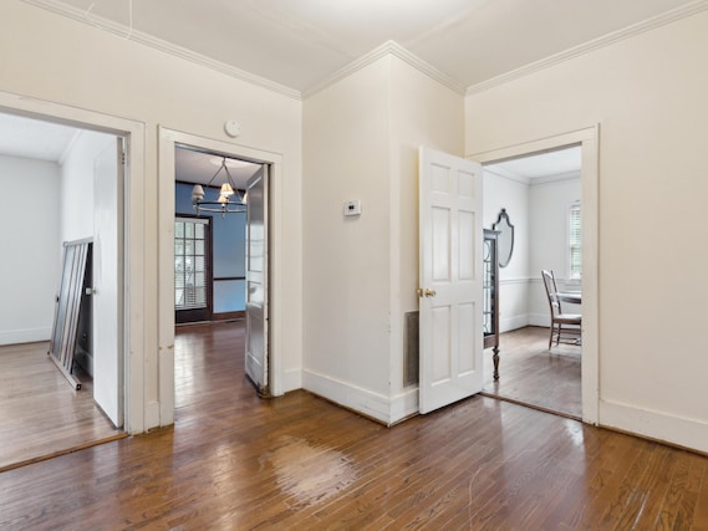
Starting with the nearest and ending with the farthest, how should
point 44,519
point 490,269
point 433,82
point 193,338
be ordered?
point 44,519
point 433,82
point 490,269
point 193,338

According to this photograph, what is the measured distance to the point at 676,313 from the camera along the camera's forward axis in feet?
8.44

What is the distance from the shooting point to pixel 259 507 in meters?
1.92

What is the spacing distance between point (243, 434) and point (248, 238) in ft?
6.62

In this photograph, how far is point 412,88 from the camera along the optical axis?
315 centimetres

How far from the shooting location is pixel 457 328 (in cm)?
332

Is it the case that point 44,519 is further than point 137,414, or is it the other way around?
point 137,414

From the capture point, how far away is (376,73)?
10.1 feet

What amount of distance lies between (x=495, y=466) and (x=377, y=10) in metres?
2.96

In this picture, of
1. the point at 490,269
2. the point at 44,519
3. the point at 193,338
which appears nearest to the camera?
the point at 44,519

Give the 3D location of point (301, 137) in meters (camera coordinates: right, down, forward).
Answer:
(-0.51, -1.24, 3.77)

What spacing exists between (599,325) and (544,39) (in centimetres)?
213

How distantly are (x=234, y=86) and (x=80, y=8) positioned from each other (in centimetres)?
110

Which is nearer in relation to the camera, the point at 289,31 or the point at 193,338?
the point at 289,31

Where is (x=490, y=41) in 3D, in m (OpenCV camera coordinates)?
(1.02, -1.67, 2.91)

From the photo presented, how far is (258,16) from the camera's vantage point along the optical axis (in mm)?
2617

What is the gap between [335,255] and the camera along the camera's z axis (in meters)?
3.44

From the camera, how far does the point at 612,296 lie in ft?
9.28

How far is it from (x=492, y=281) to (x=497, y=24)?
2753 millimetres

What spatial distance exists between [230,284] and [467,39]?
670cm

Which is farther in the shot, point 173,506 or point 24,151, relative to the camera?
point 24,151

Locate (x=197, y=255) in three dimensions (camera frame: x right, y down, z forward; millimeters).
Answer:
(-3156, -203, 7837)

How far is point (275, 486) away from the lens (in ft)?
6.89
